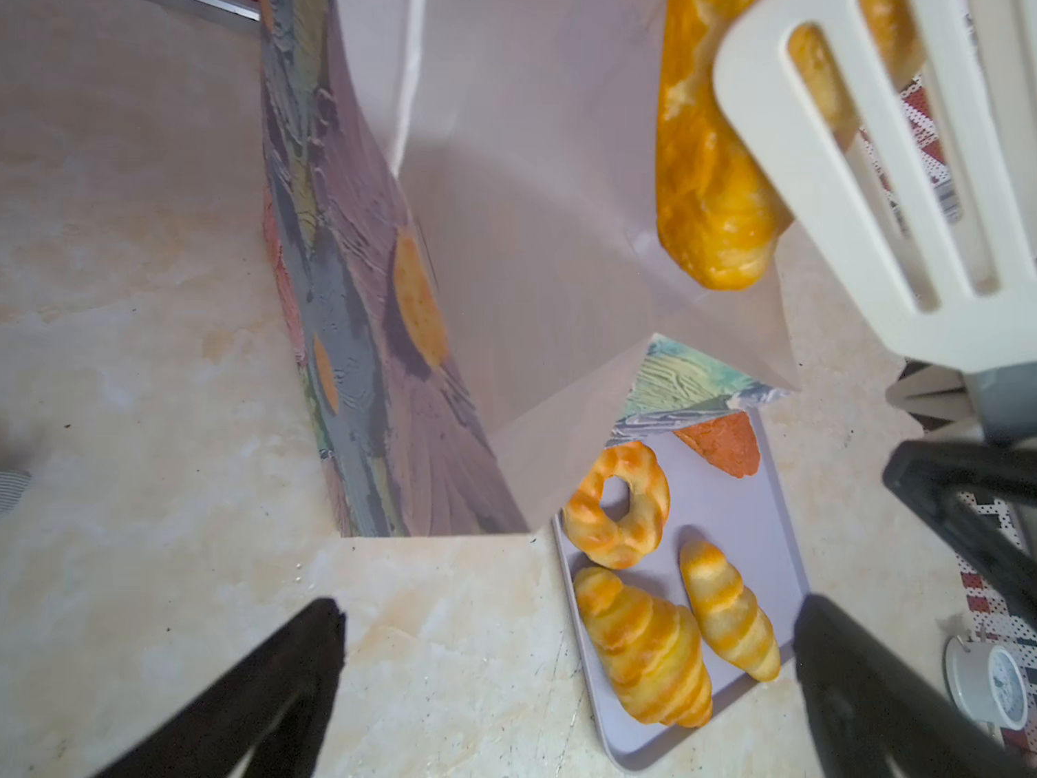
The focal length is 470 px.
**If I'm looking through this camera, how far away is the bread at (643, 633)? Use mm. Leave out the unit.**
344

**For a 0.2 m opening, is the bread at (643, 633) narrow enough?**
Yes.

